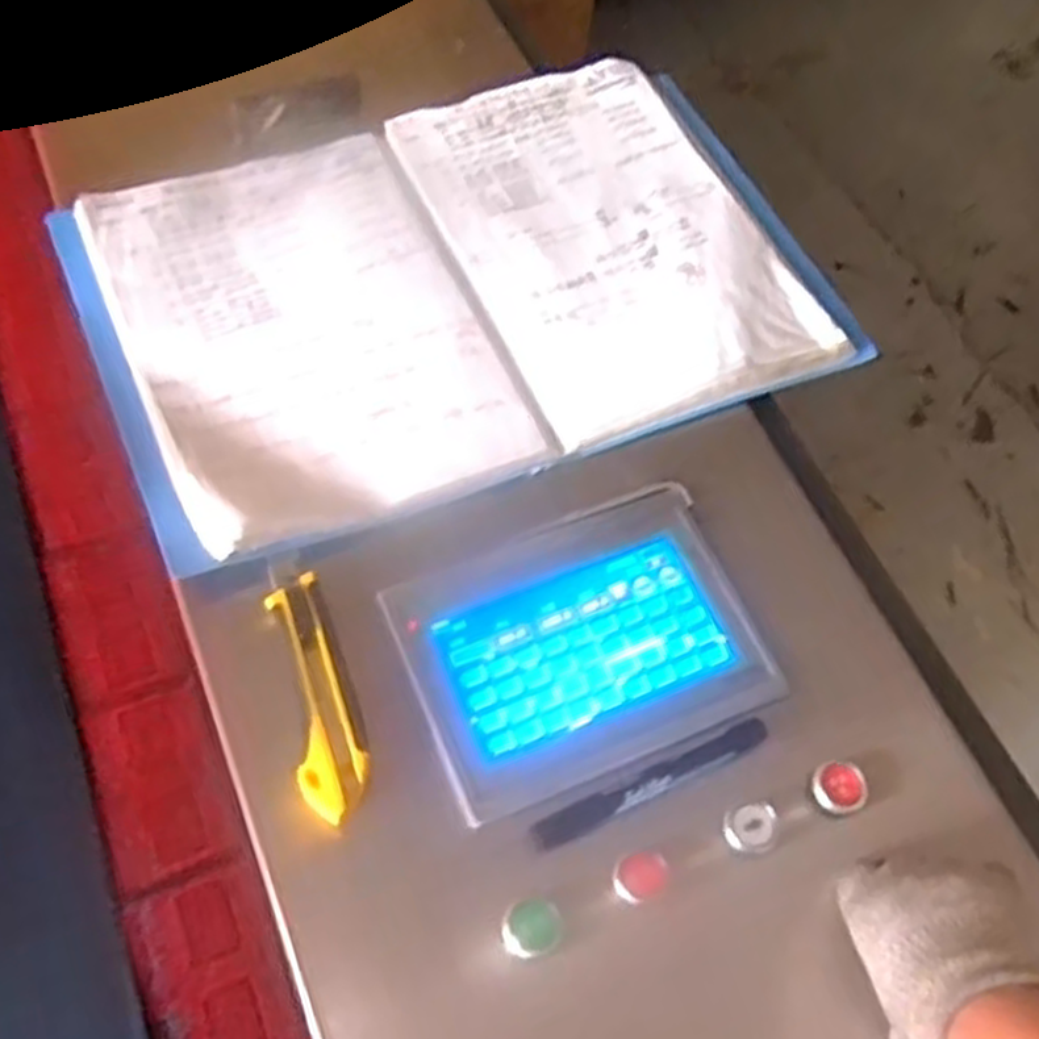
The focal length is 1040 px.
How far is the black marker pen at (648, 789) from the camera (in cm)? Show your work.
Edges: (533, 842), (765, 725)
Physical size parallel to the image plane ≈ 13.5 cm
Size in pixels = sqrt((765 - 533)^2 + (842 - 725)^2) = 260 px
Distance from the camera = focal length * physical size / size in pixels = 1040 * 13.5 / 260 = 54.0 cm
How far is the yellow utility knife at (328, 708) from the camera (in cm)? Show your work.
Edges: (291, 556), (340, 825)
Physical size parallel to the image plane ≈ 14.6 cm
Size in pixels = sqrt((340 - 291)^2 + (825 - 556)^2) = 273 px
Distance from the camera = focal length * physical size / size in pixels = 1040 * 14.6 / 273 = 55.6 cm
